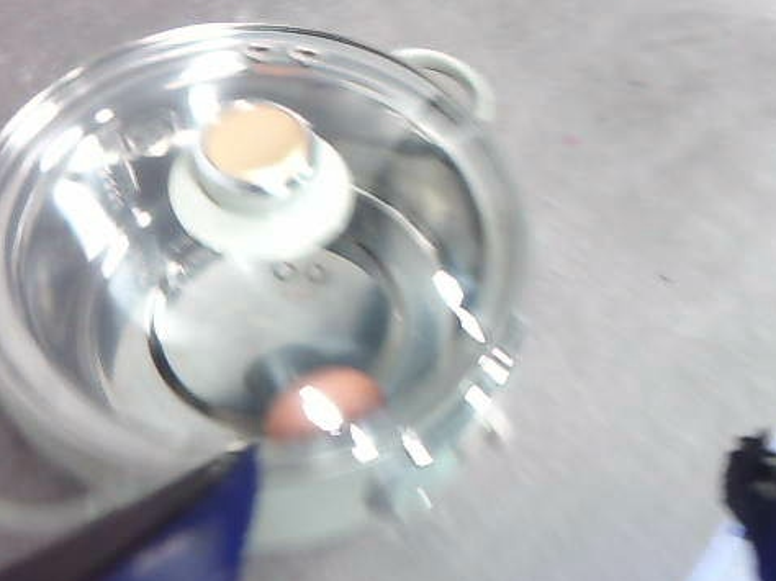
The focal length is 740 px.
Q: Right or left: which way to slide the gripper toward the pot at (336, 503)? Tell me briefly.
A: Left, judging by the image.
Q: wrist view, fingers at the pot at (336, 503), up or down? Tell me briefly.
A: Down, toward the pot at (336, 503).
Q: What distance along the pointing axis separates the jaws from the pot at (336, 503)? Tell me briefly.
A: About 0.170 m.
Q: Estimate the distance between the camera and the brown-orange egg at (323, 401). Tell me briefly.
A: Close to 0.367 m.
Q: Relative to my fingertips, how far to the side is the brown-orange egg at (323, 401)? Tell me briefly.
A: 0.085 m left, more or less.
